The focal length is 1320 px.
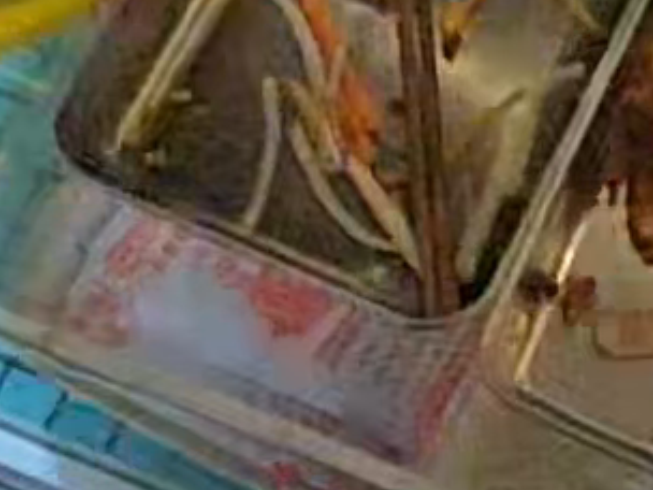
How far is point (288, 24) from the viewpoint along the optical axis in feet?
1.978

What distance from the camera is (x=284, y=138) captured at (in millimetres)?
588

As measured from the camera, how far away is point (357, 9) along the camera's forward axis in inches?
23.88

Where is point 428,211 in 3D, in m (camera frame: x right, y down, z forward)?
(0.044, -0.014, 0.569)

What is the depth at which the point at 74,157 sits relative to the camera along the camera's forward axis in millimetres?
589

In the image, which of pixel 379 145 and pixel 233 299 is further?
pixel 233 299

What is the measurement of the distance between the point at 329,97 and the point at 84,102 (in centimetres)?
10.5

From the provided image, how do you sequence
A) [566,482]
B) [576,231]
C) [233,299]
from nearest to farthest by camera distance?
1. [576,231]
2. [566,482]
3. [233,299]

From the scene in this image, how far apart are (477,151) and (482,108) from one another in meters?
0.022

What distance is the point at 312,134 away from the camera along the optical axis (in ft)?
1.925

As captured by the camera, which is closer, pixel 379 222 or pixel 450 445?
pixel 379 222

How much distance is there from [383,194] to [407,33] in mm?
81

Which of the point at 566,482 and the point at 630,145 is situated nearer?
the point at 630,145

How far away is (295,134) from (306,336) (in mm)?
262

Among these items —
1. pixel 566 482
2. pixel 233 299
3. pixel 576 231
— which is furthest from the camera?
pixel 233 299

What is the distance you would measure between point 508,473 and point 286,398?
157mm

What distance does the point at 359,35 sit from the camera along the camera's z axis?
60.3 cm

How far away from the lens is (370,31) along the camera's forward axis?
60.4 centimetres

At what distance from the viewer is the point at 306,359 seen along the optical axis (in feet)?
2.709

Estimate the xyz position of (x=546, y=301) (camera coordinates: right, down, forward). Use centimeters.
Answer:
(9.3, 2.4, 55.2)

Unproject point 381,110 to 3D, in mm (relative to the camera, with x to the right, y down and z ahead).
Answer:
(25, -60, 591)

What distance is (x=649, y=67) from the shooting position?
0.570 meters

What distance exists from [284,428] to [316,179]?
27.2 centimetres
